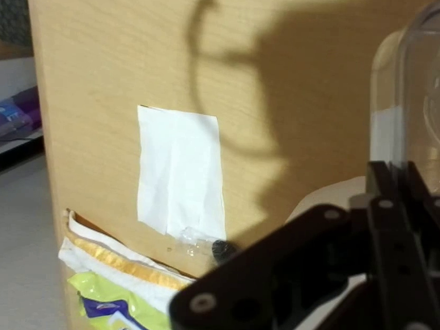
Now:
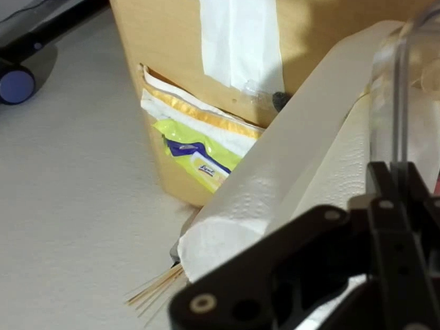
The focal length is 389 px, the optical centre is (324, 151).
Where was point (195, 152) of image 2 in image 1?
[116, 311]
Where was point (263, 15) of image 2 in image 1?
[207, 160]
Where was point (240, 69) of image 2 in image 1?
[178, 215]
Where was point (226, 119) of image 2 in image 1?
[157, 271]
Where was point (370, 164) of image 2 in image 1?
on the gripper
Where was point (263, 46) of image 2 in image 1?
[205, 191]
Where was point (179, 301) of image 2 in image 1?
on the gripper
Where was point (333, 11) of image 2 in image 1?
[278, 158]
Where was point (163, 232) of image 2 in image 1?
out of view
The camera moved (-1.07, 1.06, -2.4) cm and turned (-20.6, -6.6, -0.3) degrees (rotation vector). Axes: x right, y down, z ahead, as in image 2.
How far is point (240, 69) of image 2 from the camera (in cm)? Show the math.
Same point in image 1: (178, 215)
Lens distortion: small
Without the rotation = (178, 215) rotated by (20.6, 6.6, 0.3) degrees = (227, 73)
Parallax in x = 227 - 240 = -13 px
Pixels from centre = 227 - 324 = -97 px
Depth = (focal length * move right - pixels from centre * move ahead) / parallax = (389 * (-1.07) - (-97) * (-2.4)) / (-13) = (-416.23 - 232.8) / (-13) = -649.03 / (-13) = 49.9 cm
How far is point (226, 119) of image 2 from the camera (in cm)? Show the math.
Same point in image 1: (157, 271)
Lens distortion: small
Without the rotation = (157, 271) rotated by (20.6, 6.6, 0.3) degrees = (214, 125)
Parallax in x = 214 - 226 = -12 px
Pixels from centre = 214 - 324 = -110 px
Depth = (focal length * move right - pixels from centre * move ahead) / parallax = (389 * (-1.07) - (-110) * (-2.4)) / (-12) = (-416.23 - 264) / (-12) = -680.23 / (-12) = 56.7 cm
